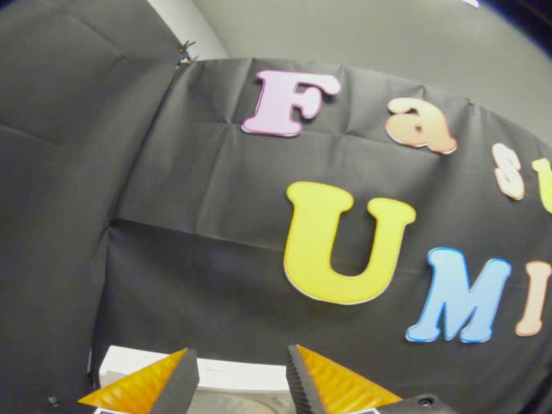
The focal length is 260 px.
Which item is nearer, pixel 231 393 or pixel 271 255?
pixel 231 393

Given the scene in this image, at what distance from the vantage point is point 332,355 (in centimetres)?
56.9

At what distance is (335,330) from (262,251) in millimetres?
311

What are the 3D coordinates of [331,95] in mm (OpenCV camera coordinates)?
(207, -458, 829)

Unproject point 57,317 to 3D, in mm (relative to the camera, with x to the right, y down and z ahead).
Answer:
(-590, 320, 437)

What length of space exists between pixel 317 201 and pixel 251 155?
0.261 meters

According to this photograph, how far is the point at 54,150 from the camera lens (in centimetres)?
45.7

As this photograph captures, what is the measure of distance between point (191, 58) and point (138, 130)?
69.5 cm

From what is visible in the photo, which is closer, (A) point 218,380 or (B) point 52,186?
(A) point 218,380

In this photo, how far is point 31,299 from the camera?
0.371 metres

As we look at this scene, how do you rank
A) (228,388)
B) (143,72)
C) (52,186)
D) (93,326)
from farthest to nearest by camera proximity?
(143,72) > (93,326) > (52,186) > (228,388)

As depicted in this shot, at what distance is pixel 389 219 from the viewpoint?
634 mm

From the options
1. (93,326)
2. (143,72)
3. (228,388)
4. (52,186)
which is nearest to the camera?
(228,388)

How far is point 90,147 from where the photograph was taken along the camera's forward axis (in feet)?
1.897

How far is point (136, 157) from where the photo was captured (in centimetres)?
77.9

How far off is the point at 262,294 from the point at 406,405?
597 mm

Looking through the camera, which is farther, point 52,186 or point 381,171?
point 381,171

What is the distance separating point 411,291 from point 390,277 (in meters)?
0.085

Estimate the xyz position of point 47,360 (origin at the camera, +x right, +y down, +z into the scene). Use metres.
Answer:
(-0.622, 0.457, 0.355)

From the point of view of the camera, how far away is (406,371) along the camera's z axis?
0.523 metres

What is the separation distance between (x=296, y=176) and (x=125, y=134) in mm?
576

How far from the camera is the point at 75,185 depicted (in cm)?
54.3

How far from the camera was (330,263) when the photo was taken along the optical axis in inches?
25.14
